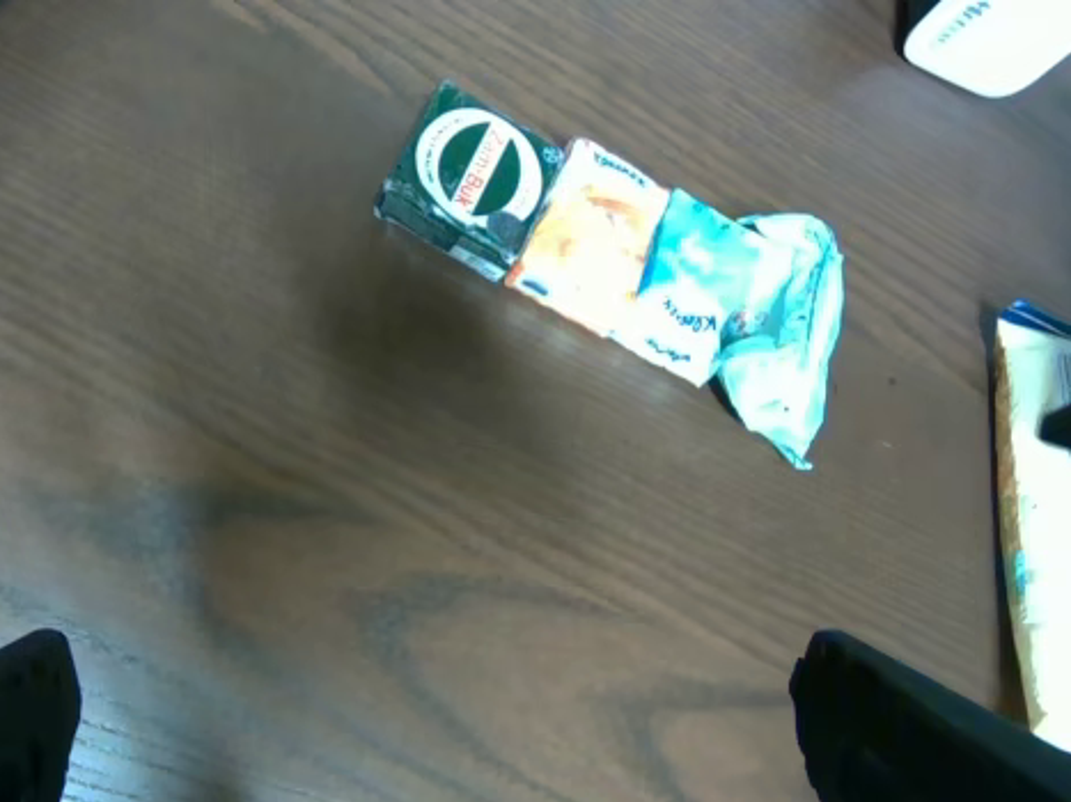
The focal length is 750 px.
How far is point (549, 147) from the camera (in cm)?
32.0
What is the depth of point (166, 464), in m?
0.268
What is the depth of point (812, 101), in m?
0.411
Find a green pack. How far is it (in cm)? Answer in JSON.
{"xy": [462, 193], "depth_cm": 30.4}
